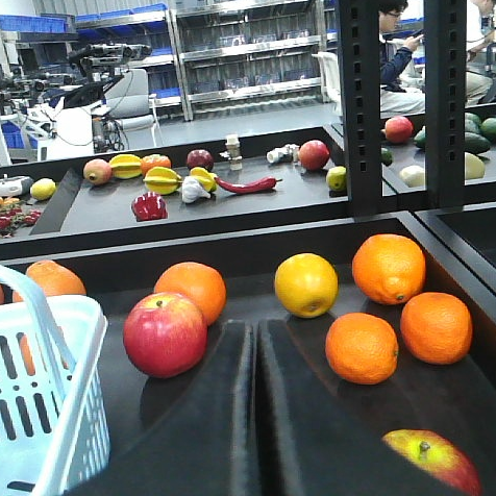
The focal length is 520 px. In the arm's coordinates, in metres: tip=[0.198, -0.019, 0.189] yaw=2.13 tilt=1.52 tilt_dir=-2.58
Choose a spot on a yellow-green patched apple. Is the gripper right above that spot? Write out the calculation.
Yellow-green patched apple: at (430, 459)
Going straight down, the gripper lands: below the image
Error right in the image: about 0.112 m
Error up in the image: about 0.171 m
Image right, in the arm's axes = (cos(yaw), sin(yaw)) = (cos(2.13), sin(2.13)) = (-0.531, 0.848)
Image up, in the arm's axes = (-sin(yaw), cos(yaw)) = (-0.848, -0.531)
Move = error right * image right + error up * image up = 0.112 * (-0.531, 0.848) + 0.171 * (-0.848, -0.531) = (-0.204, 0.004) m
New position = tip + move = (0.198, -0.019) + (-0.204, 0.004) = (-0.006, -0.015) m
Length of the move = sqrt((-0.204)^2 + 0.004^2) = 0.204 m
Lined up (within 0.02 m)? 0.204 >= 0.02, so no
